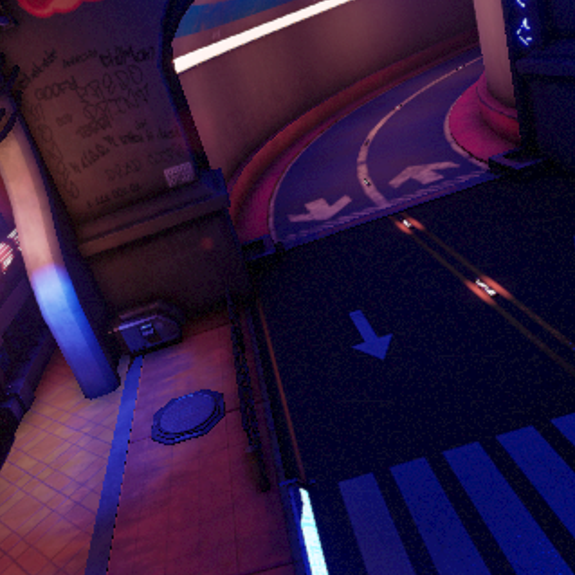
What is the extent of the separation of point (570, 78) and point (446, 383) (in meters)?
12.8

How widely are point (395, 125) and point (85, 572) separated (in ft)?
111

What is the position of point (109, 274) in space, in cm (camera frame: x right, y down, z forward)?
(-629, -44, 1944)

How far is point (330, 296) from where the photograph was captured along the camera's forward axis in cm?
1935

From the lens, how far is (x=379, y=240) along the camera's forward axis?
73.4 ft

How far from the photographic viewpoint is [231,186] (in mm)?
31444

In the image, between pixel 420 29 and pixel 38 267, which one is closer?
pixel 38 267

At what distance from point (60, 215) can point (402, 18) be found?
46.5 metres

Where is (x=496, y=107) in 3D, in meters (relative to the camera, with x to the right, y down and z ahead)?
(9.64, -8.53, 28.96)

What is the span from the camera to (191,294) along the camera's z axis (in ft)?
66.3

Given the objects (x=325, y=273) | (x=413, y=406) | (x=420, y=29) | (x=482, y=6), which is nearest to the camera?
(x=413, y=406)

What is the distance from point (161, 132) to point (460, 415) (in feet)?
40.3

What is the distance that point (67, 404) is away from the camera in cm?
1736

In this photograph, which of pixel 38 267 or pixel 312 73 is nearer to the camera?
pixel 38 267

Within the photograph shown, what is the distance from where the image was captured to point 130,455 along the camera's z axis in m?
14.1

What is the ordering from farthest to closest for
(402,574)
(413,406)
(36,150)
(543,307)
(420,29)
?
1. (420,29)
2. (36,150)
3. (543,307)
4. (413,406)
5. (402,574)

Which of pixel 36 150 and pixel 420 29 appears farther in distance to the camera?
pixel 420 29

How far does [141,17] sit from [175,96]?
3.65 meters

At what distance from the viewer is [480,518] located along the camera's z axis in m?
10.3

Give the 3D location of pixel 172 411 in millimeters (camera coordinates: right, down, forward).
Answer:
(-3169, 3349, 15201)

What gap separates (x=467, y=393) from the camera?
1325cm

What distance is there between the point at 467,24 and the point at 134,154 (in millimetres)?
50457

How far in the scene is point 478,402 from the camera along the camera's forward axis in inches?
508
